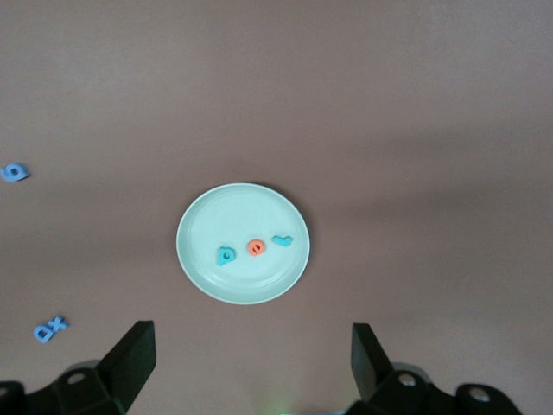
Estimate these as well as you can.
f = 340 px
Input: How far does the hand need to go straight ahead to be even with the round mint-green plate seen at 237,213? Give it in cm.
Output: Around 34.2 cm
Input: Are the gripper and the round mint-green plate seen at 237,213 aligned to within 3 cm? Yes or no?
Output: No
